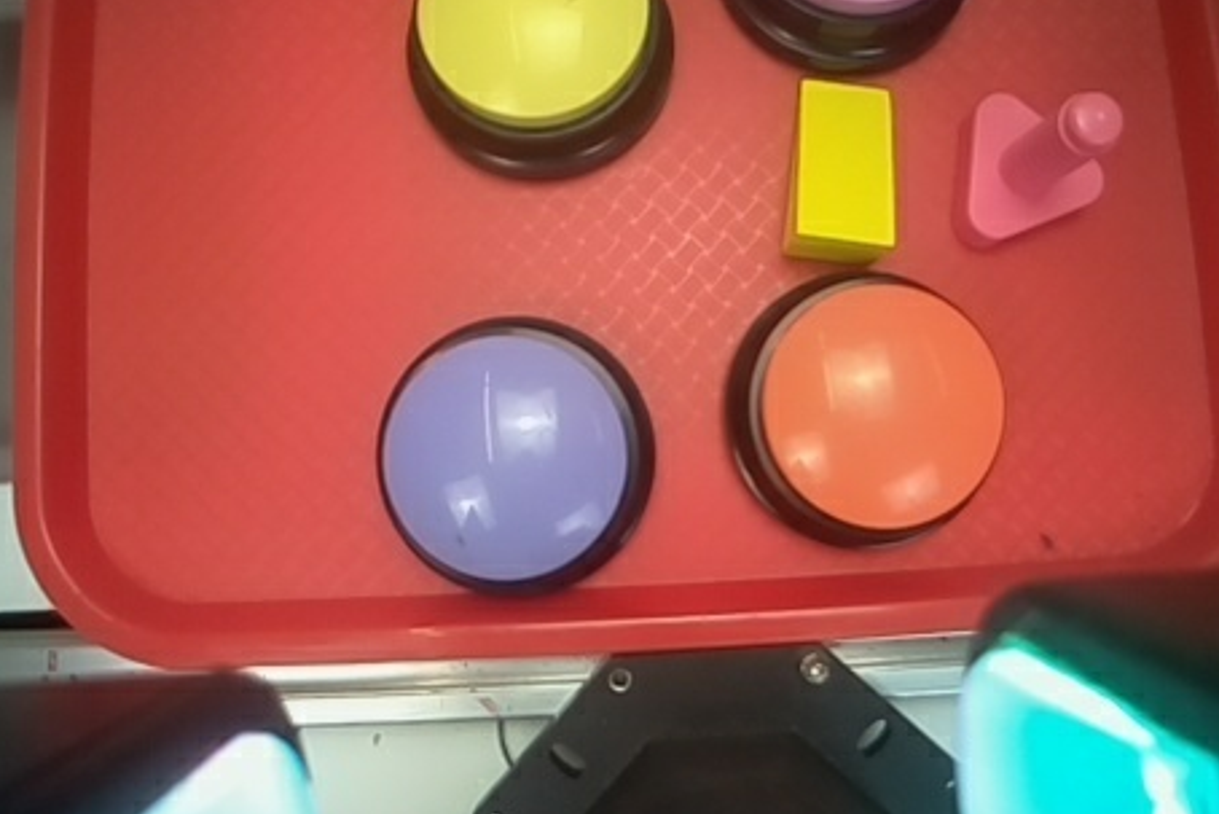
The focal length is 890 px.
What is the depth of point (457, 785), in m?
0.280
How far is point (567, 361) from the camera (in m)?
0.253
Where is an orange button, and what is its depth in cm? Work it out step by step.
Pixel: (871, 407)
Edge pixels: (789, 314), (971, 496)
Apparent size = √((971 - 789)² + (496 - 314)²) = 257 px
True size ≈ 7.4 cm
Depth = focal length × true size / apparent size = 890 × 7.4 / 257 = 25.6 cm
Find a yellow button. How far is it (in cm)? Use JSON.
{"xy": [538, 33], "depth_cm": 25.3}
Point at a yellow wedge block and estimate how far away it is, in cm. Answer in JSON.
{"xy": [841, 167], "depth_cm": 27.1}
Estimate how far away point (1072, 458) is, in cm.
28.7
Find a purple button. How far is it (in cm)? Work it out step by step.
Pixel: (514, 458)
Edge pixels: (379, 456), (651, 456)
Apparent size = 651 - 379 = 272 px
True size ≈ 7.8 cm
Depth = focal length × true size / apparent size = 890 × 7.8 / 272 = 25.5 cm
